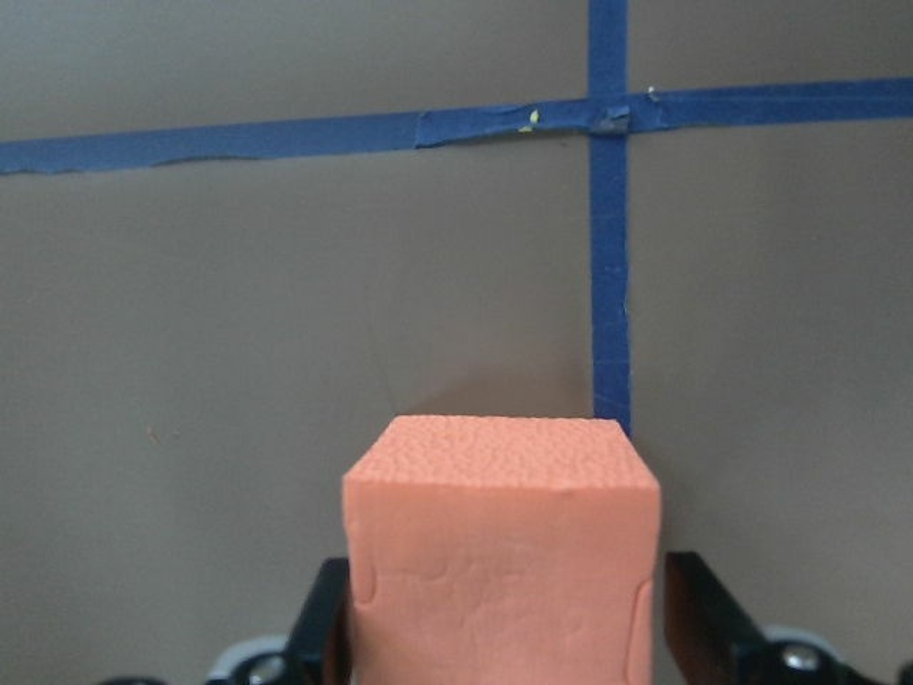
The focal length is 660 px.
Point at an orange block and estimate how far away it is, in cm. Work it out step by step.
Pixel: (502, 534)
Edges: (350, 550), (655, 550)
Apparent size = 655 - 350 = 305 px
Real size ≈ 5.6 cm
Depth = focal length · real size / apparent size = 660 · 5.6 / 305 = 12.1 cm
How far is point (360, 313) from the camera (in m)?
0.18
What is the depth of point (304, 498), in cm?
18.7
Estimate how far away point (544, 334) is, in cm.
17.8
